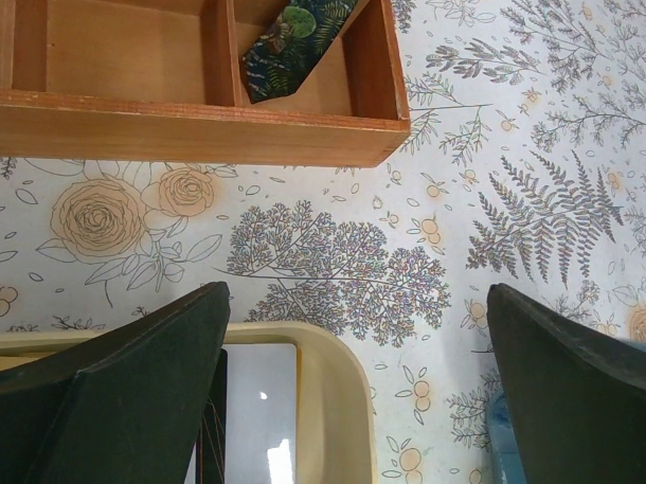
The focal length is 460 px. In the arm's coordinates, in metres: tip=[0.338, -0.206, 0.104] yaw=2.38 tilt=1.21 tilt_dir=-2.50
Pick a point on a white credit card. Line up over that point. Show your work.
White credit card: pixel (258, 409)
Spot straight below the gripper: (286, 321)
Offset right in the picture ~ -0.014 m
Offset up in the picture ~ -0.041 m
Picture right, in the arm's axes = (cos(yaw), sin(yaw)) = (cos(2.38), sin(2.38)) = (-0.724, 0.690)
Picture up, in the arm's axes = (-sin(yaw), cos(yaw)) = (-0.690, -0.724)
Move = offset right * picture right + offset up * picture up = -0.014 * (-0.724, 0.690) + (-0.041) * (-0.690, -0.724) = (0.038, 0.020) m
Goal = tip + move = (0.338, -0.206) + (0.038, 0.020) = (0.376, -0.186) m
Length of the move = sqrt(0.038**2 + 0.020**2) = 0.043 m
Lined up before moving (within 0.02 m)? 0.043 >= 0.02, so no
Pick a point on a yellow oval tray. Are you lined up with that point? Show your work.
Yellow oval tray: pixel (337, 399)
Spot straight below the gripper: (286, 321)
Offset right in the picture ~ 0.022 m
Offset up in the picture ~ -0.037 m
Picture right, in the arm's axes = (cos(yaw), sin(yaw)) = (cos(2.38), sin(2.38)) = (-0.724, 0.690)
Picture up, in the arm's axes = (-sin(yaw), cos(yaw)) = (-0.690, -0.724)
Move = offset right * picture right + offset up * picture up = 0.022 * (-0.724, 0.690) + (-0.037) * (-0.690, -0.724) = (0.010, 0.042) m
Goal = tip + move = (0.338, -0.206) + (0.010, 0.042) = (0.348, -0.164) m
Length of the move = sqrt(0.010**2 + 0.042**2) = 0.043 m
Lined up (within 0.02 m)? 0.043 >= 0.02, so no
